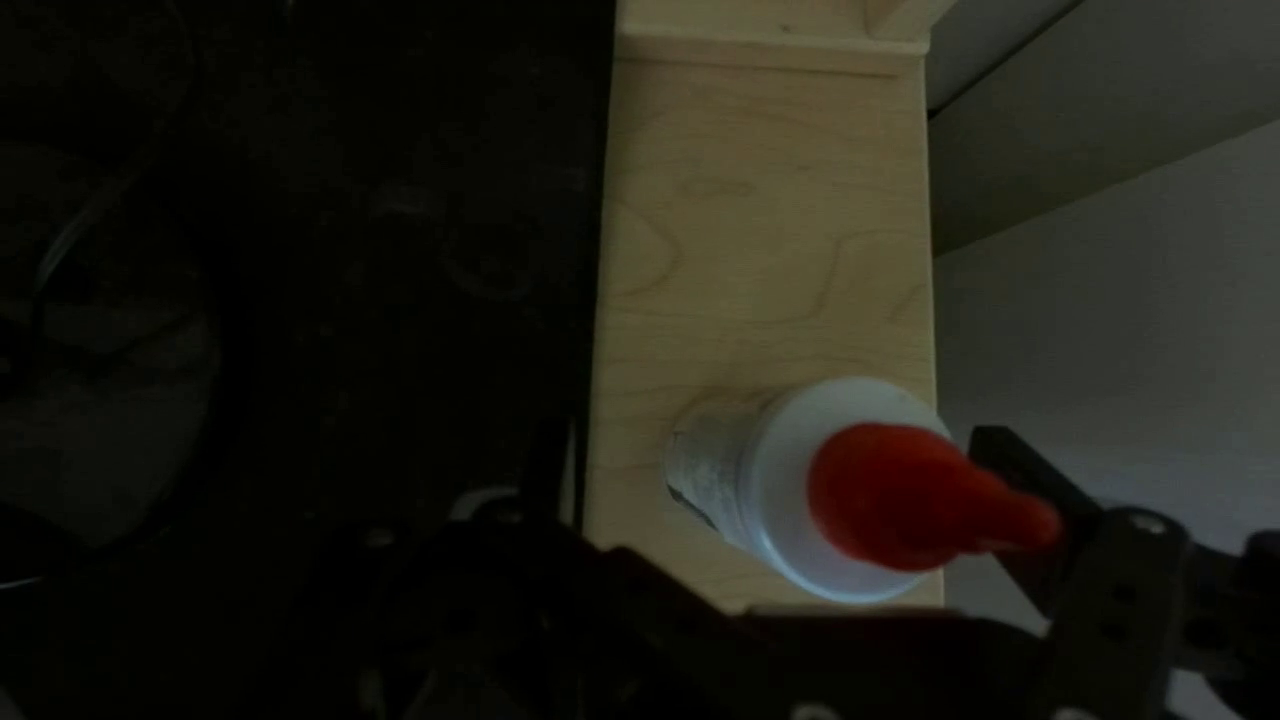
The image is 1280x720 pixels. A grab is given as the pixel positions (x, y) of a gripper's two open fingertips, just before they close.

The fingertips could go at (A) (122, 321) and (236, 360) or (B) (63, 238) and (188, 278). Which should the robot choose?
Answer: B

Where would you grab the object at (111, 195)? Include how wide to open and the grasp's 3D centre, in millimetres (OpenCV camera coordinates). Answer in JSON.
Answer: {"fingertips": [[46, 201], [238, 244]], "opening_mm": 45, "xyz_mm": [-124, -35, 184]}

